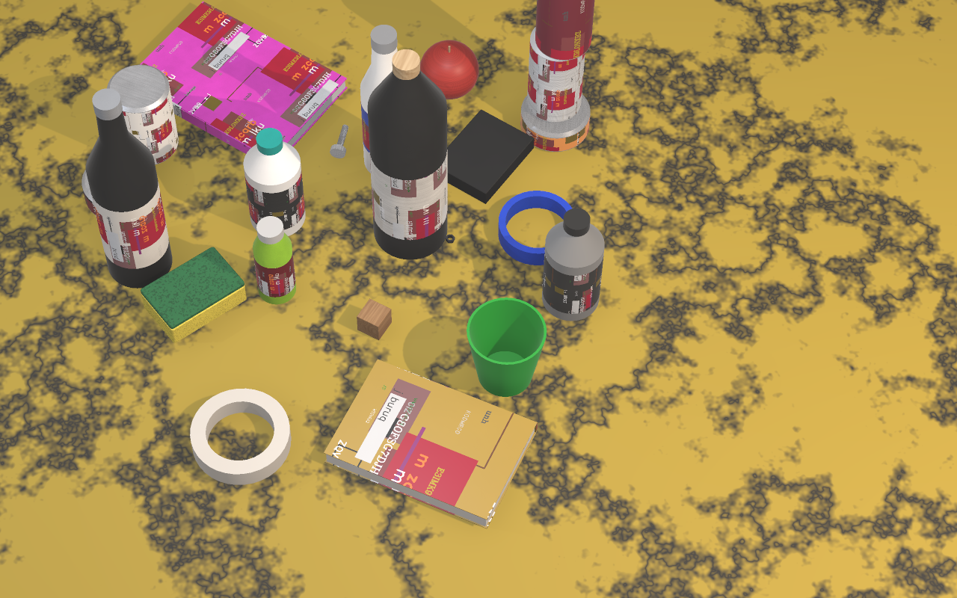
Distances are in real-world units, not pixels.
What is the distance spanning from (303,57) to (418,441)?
0.576 meters

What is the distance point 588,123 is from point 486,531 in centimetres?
56.3

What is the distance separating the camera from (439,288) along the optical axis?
2.522m

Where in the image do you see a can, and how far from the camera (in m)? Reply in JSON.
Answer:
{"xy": [553, 85], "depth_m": 2.557}

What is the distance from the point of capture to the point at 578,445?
2.405 metres

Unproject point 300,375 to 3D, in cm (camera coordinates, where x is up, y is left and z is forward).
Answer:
(-8.7, 20.2, 245.3)

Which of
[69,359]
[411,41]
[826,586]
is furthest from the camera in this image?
[411,41]

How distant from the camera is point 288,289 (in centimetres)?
249.2

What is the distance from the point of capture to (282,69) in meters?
2.683

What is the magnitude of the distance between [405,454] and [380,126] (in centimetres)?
36.1

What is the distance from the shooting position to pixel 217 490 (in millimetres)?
2368

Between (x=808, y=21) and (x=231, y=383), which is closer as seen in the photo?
(x=231, y=383)

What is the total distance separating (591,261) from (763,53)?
48.0cm

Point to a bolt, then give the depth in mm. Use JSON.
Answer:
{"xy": [339, 147], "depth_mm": 2615}

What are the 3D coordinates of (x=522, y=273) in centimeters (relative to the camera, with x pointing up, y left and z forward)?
(3.0, -5.2, 253.6)

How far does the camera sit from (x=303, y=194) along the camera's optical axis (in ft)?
8.330

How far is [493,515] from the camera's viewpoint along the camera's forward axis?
235.4cm

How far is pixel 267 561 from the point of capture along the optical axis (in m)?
2.320

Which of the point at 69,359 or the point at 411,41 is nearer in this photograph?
the point at 69,359
